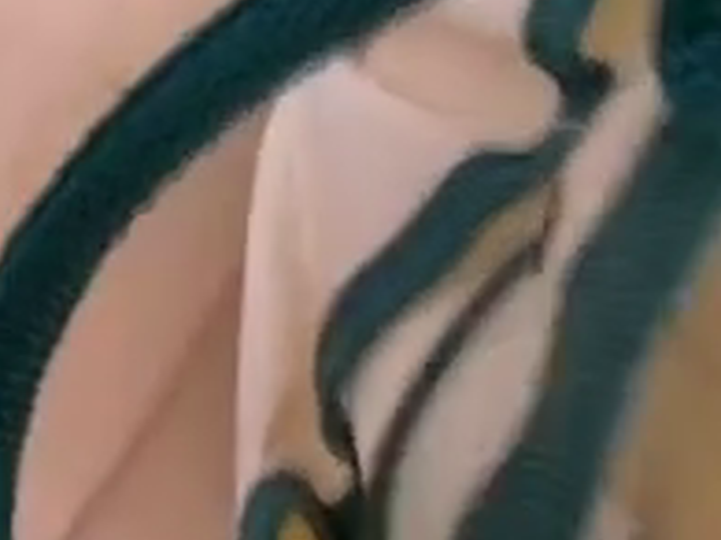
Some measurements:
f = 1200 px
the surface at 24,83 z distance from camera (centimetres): 19.8
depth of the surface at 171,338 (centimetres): 21.5
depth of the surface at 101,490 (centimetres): 21.3
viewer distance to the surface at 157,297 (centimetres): 21.3
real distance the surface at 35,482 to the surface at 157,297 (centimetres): 3.9
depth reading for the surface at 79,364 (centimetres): 20.8
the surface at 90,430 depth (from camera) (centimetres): 21.1
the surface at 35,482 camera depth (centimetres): 20.7
